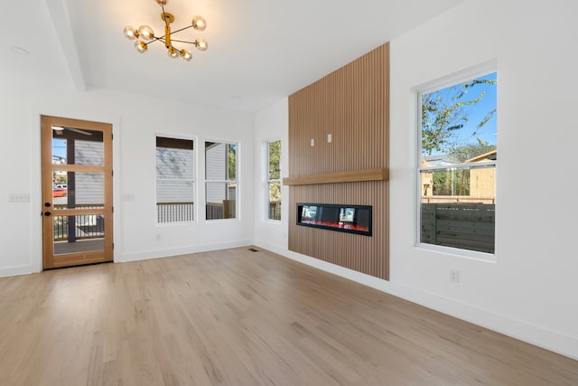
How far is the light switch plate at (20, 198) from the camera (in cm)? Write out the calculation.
Edge pixels: (8, 198), (30, 198)
Physical span ≈ 32.2 cm
Span in the image = 30 - 8 = 22 px
Focal length ≈ 270 px
Distance = focal length × physical span / span in the image = 270 × 32.2 / 22 = 395.2 cm
